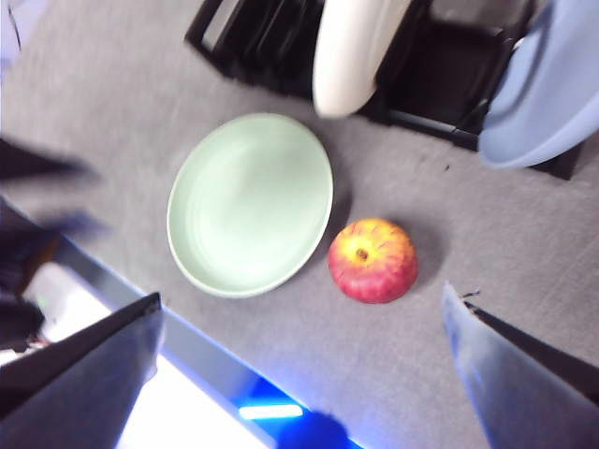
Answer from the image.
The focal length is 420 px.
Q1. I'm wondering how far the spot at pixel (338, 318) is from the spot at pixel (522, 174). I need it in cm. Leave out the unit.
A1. 20.6

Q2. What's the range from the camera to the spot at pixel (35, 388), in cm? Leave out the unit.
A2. 7.5

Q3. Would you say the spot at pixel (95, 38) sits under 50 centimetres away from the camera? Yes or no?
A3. no

